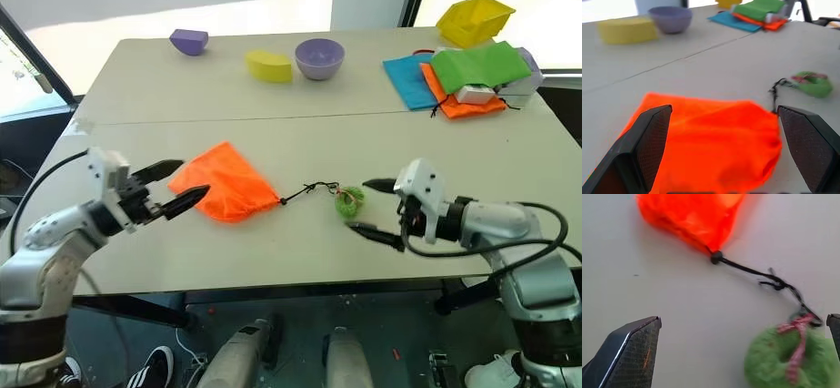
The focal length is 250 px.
Looking at this photo, is the green ball at (x=791, y=362) or the spot at (x=625, y=381) farther from where the picture was taken?
[A] the green ball at (x=791, y=362)
[B] the spot at (x=625, y=381)
Answer: [A]
From the camera, how far is the spot at (x=657, y=201)?
[A] 432 millimeters
[B] 699 millimeters
[C] 267 millimeters
Answer: [C]
depth of the spot at (x=738, y=196)
[A] 290 millimeters
[B] 2673 millimeters
[C] 609 millimeters
[D] 1275 millimeters
Answer: [A]
How far does the spot at (x=791, y=382) lie from the point of view of this shot?
[A] 275 millimeters
[B] 139 millimeters
Answer: [B]
Find which of the spot at (x=620, y=350) and the spot at (x=734, y=215) lies farther from the camera.
[A] the spot at (x=734, y=215)
[B] the spot at (x=620, y=350)
Answer: [A]
Less than 30 millimeters between the lens and the spot at (x=624, y=345)?
[A] No
[B] Yes
Answer: [A]
